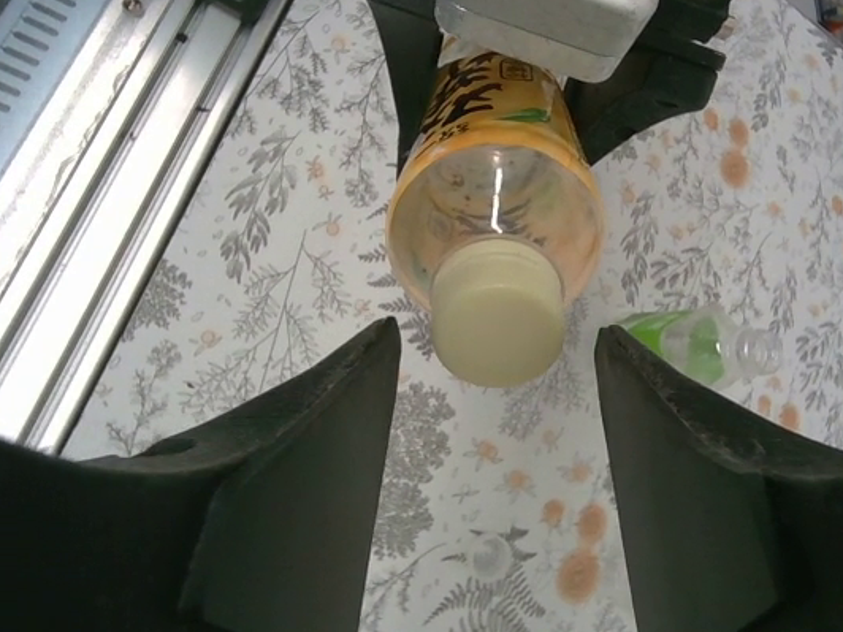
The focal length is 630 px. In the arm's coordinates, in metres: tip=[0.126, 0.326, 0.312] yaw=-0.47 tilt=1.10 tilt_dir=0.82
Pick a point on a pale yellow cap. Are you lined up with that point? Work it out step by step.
Pale yellow cap: pixel (496, 314)
Spot straight below the gripper: (492, 339)
Offset right in the image ≈ 0.000 m
Offset up in the image ≈ 0.006 m
Image right, in the arm's axes = (cos(yaw), sin(yaw)) = (cos(-0.47), sin(-0.47)) = (0.892, -0.453)
Image up, in the arm's axes = (-sin(yaw), cos(yaw)) = (0.453, 0.892)
Move = offset right · image right + offset up · image up = 0.000 · (0.892, -0.453) + 0.006 · (0.453, 0.892) = (0.003, 0.005) m
Target = tip + move = (0.126, 0.326) + (0.003, 0.005) = (0.129, 0.331) m
Distance to move = √(0.003² + 0.005²) = 0.006 m
Lined up (within 0.02 m)? 0.006 < 0.02, so yes
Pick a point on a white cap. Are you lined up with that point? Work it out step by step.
White cap: pixel (487, 555)
Spot straight below the gripper: (492, 339)
Offset right in the image ≈ 0.154 m
Offset up in the image ≈ -0.148 m
Image right, in the arm's axes = (cos(yaw), sin(yaw)) = (cos(-0.47), sin(-0.47)) = (0.892, -0.453)
Image up, in the arm's axes = (-sin(yaw), cos(yaw)) = (0.453, 0.892)
Move = offset right · image right + offset up · image up = 0.154 · (0.892, -0.453) + (-0.148) · (0.453, 0.892) = (0.070, -0.202) m
Target = tip + move = (0.126, 0.326) + (0.070, -0.202) = (0.196, 0.124) m
Distance to move = √(0.070² + (-0.202)²) = 0.214 m
Lined up (within 0.02 m)? 0.214 ≥ 0.02, so no
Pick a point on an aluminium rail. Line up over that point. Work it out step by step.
Aluminium rail: pixel (137, 119)
Spot straight below the gripper: (492, 339)
Offset right in the image ≈ -0.098 m
Offset up in the image ≈ 0.142 m
Image right, in the arm's axes = (cos(yaw), sin(yaw)) = (cos(-0.47), sin(-0.47)) = (0.892, -0.453)
Image up, in the arm's axes = (-sin(yaw), cos(yaw)) = (0.453, 0.892)
Move = offset right · image right + offset up · image up = -0.098 · (0.892, -0.453) + 0.142 · (0.453, 0.892) = (-0.023, 0.171) m
Target = tip + move = (0.126, 0.326) + (-0.023, 0.171) = (0.103, 0.497) m
Distance to move = √((-0.023)² + 0.171²) = 0.173 m
Already lined up (within 0.02 m)? 0.173 ≥ 0.02, so no
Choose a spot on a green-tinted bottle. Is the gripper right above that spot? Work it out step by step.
Green-tinted bottle: pixel (690, 347)
Spot straight below the gripper: (492, 339)
Offset right in the image ≈ 0.245 m
Offset up in the image ≈ 0.004 m
Image right, in the arm's axes = (cos(yaw), sin(yaw)) = (cos(-0.47), sin(-0.47)) = (0.892, -0.453)
Image up, in the arm's axes = (-sin(yaw), cos(yaw)) = (0.453, 0.892)
Move = offset right · image right + offset up · image up = 0.245 · (0.892, -0.453) + 0.004 · (0.453, 0.892) = (0.220, -0.107) m
Target = tip + move = (0.126, 0.326) + (0.220, -0.107) = (0.346, 0.219) m
Distance to move = √(0.220² + (-0.107)²) = 0.245 m
Lined up (within 0.02 m)? 0.245 ≥ 0.02, so no
